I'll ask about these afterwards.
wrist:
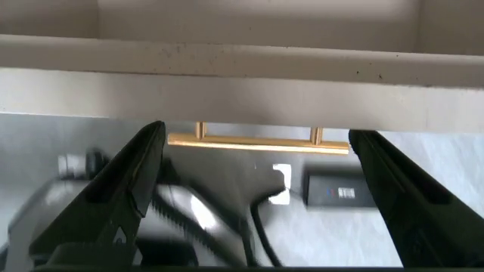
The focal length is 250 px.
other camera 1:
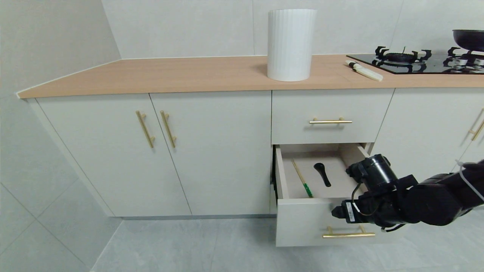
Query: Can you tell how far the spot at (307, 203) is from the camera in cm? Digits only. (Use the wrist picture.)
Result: 66.3
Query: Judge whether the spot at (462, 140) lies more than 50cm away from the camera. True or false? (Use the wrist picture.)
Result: true
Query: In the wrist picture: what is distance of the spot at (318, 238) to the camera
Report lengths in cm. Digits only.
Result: 72.6
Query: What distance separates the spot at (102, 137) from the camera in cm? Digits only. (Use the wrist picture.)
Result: 68.1
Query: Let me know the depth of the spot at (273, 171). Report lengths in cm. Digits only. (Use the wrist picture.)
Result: 69.3
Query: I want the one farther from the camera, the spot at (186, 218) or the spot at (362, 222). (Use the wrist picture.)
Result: spot at (362, 222)
